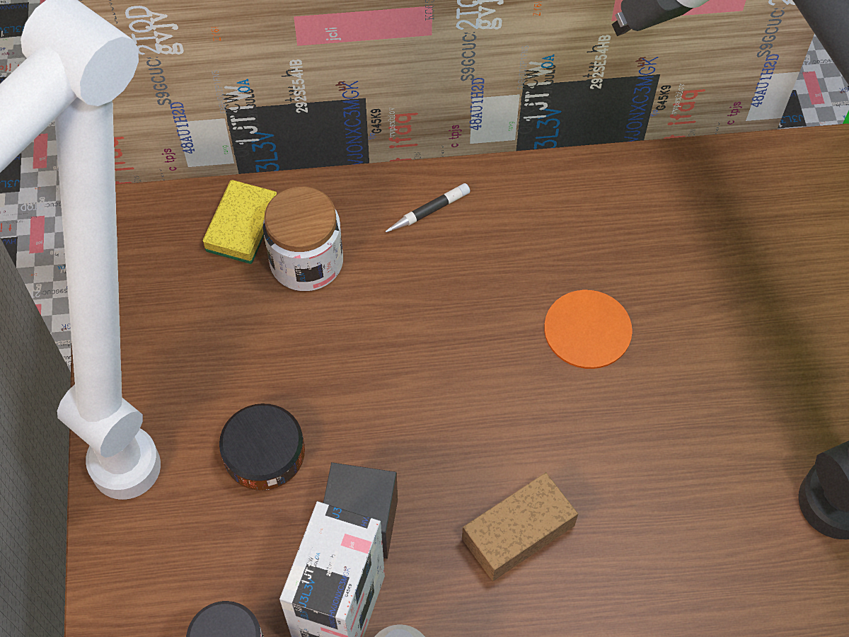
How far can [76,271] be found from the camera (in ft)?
3.54

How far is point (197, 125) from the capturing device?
1.77 metres

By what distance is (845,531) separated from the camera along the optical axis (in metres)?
1.32

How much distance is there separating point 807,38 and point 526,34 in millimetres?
377

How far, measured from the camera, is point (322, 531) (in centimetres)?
118.3

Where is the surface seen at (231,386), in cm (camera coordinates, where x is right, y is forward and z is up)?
(-20.5, 142.9, -7.2)

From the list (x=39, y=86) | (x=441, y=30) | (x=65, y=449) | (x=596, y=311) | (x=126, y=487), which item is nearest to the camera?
(x=39, y=86)

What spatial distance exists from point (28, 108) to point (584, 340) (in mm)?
726

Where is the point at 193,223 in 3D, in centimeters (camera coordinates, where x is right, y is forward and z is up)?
(-26.3, 152.6, 10.8)

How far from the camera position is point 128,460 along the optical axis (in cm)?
132.6

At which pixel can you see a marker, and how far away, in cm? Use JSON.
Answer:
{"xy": [431, 207], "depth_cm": 152.3}

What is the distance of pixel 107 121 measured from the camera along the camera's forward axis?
37.97 inches

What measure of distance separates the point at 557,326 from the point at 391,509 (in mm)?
296

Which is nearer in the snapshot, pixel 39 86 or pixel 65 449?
pixel 39 86

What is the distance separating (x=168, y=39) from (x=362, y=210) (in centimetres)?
33.0

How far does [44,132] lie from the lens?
2458 mm

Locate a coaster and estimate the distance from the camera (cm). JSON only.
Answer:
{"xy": [588, 329], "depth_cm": 145.8}

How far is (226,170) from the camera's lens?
6.132 ft

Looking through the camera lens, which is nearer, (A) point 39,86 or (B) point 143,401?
(A) point 39,86
